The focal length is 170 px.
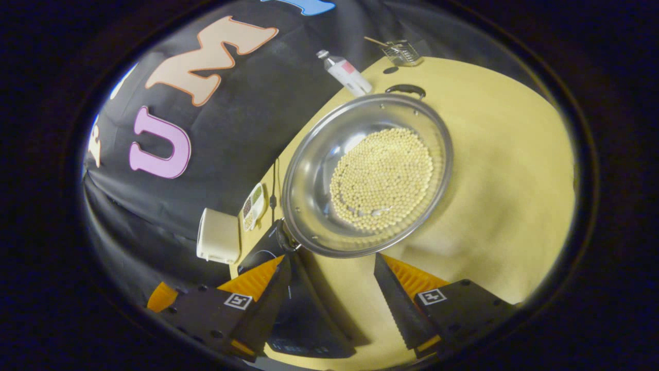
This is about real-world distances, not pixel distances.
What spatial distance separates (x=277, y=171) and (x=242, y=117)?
0.792ft

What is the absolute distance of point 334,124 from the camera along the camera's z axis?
277 millimetres

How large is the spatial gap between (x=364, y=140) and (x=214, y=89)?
487mm

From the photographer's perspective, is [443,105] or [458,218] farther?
[443,105]

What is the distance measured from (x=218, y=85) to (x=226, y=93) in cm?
5.0

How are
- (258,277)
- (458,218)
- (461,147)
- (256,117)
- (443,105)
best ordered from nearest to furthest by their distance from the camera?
(258,277), (458,218), (461,147), (443,105), (256,117)

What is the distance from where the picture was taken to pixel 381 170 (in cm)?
22.7

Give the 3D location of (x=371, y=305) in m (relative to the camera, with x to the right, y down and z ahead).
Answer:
(0.053, 0.169, 0.157)

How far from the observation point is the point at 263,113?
1.485 ft

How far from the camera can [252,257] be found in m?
0.309

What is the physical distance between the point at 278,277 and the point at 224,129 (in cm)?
53.8

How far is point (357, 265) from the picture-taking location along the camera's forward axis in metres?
0.205

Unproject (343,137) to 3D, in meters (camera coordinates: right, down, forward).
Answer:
(0.024, -0.109, 0.287)

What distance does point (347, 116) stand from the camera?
0.260m

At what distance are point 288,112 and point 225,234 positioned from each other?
0.529 meters

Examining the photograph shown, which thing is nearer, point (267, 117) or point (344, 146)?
point (344, 146)

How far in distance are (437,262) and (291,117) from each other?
578mm

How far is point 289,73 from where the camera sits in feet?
1.287

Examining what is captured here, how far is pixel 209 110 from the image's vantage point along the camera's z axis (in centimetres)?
35.5

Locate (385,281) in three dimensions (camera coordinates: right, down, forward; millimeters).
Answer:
(42, 78, 102)

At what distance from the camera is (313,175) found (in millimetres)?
303

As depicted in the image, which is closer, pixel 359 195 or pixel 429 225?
pixel 429 225

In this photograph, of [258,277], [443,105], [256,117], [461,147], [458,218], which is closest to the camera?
[258,277]
